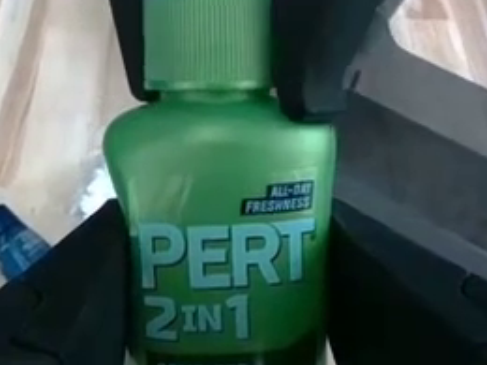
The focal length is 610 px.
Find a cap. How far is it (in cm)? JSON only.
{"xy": [206, 23], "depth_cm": 9.0}
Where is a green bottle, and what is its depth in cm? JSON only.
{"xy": [220, 169], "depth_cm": 8.8}
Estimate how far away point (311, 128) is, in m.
0.091
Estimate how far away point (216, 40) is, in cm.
9.0
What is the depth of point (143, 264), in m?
0.091
